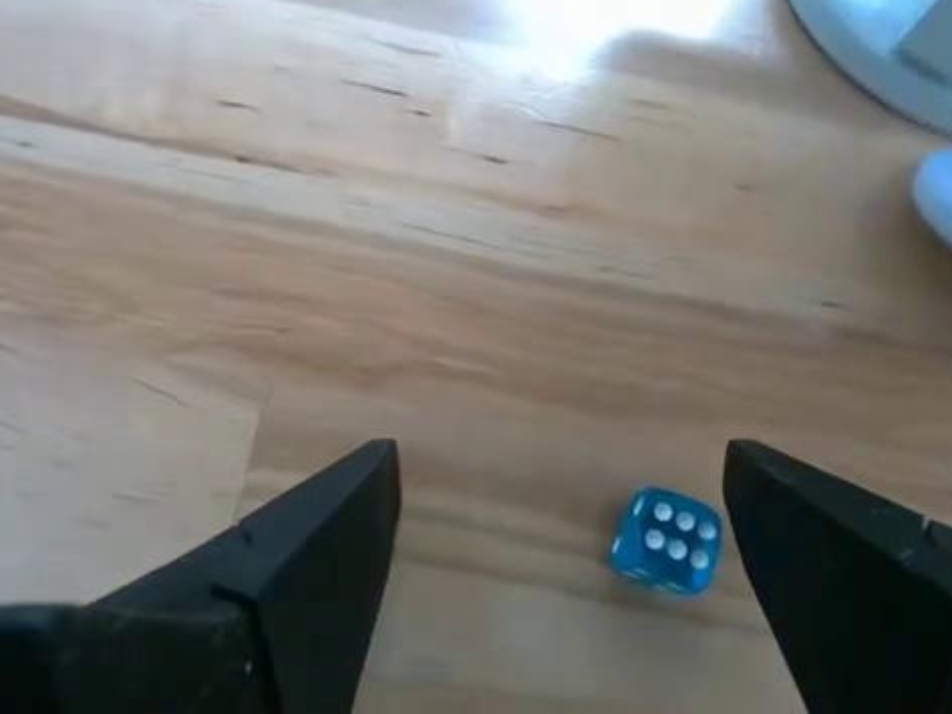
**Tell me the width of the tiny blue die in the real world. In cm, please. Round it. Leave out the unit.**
2

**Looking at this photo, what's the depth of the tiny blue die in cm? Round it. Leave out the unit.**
11

